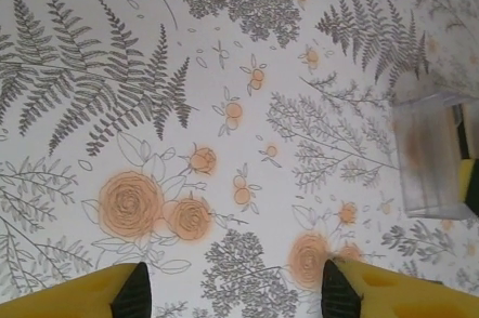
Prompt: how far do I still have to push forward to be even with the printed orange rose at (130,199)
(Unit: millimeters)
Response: 142mm

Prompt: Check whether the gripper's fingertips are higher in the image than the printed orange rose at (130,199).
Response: no

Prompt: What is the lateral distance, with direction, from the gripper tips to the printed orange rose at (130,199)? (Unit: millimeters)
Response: left 62mm

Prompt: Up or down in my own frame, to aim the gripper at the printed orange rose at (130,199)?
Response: down

